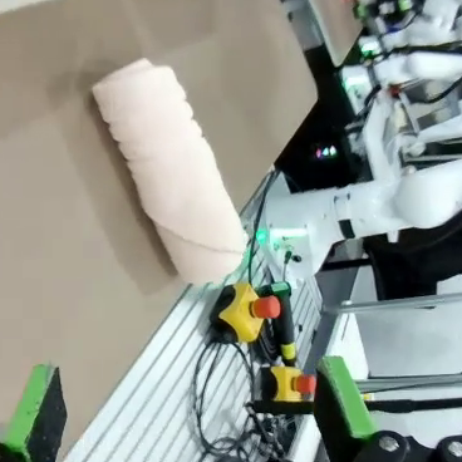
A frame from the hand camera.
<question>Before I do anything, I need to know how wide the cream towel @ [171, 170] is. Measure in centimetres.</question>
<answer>Approximately 8 cm.</answer>
